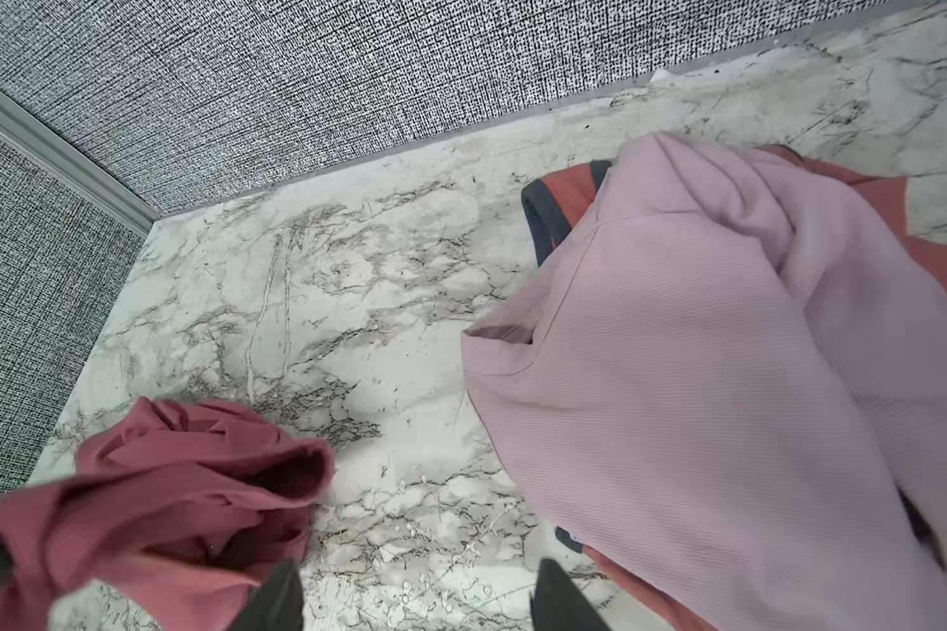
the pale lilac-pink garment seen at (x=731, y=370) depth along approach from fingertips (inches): 4
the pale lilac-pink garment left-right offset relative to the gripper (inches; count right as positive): 6
